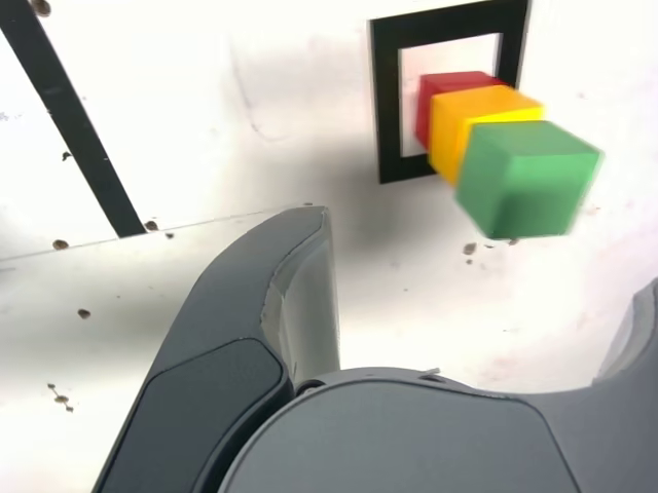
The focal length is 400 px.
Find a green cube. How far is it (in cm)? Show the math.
Position in the image: (526, 175)
Edges: (463, 165), (583, 196)
Size in pixels = √((583 − 463)² + (196 − 165)²) = 124 px
Actual size ≈ 5.2 cm
Distance = focal length × actual size ÷ size in pixels = 400 × 5.2 ÷ 124 = 16.8 cm
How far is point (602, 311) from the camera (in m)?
0.419
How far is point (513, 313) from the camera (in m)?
0.398
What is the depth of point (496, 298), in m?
0.381
